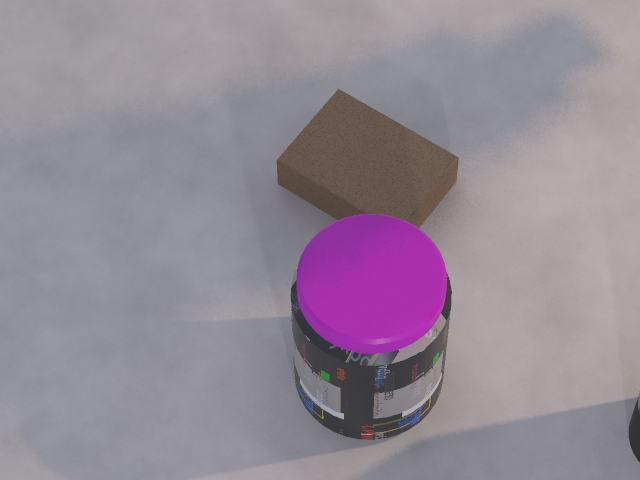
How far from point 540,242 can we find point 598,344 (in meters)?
0.079

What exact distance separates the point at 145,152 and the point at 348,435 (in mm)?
244

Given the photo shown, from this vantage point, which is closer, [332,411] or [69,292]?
[332,411]

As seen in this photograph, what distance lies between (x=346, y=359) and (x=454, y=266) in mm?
171

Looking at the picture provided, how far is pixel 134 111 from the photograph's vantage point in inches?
46.42

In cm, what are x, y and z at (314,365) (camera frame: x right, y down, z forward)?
(-0.3, 7.0, 99.5)

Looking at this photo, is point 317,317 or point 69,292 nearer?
point 317,317

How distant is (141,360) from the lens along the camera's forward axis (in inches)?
42.66

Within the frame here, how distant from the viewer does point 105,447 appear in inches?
41.50

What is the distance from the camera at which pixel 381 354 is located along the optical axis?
3.167 feet

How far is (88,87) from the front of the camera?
1.189 meters

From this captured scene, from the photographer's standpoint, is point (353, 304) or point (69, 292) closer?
point (353, 304)

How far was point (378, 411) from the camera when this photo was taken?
1.016 metres

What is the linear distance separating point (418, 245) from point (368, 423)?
11.6 centimetres

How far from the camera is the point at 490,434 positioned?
1056mm

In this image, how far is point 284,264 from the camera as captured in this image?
1117 mm

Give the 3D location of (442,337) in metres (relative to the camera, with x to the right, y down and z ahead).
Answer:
(0.068, 0.054, 0.988)

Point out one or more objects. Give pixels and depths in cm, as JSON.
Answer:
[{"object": "box", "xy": [365, 164], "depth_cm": 112.0}]
